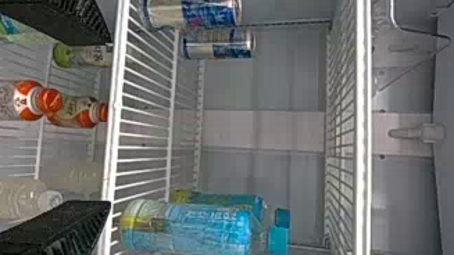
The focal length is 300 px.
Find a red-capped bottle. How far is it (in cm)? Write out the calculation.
Location: (9, 100)
Opposite edges: (17, 81), (17, 119)
Span in the image = 119 − 81 = 38 px
True span ≈ 5.9 cm
Distance from the camera = focal length × true span / span in the image = 300 × 5.9 / 38 = 46.6 cm
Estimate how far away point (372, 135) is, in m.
0.597
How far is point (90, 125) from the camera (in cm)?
59.9
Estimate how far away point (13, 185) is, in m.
0.448
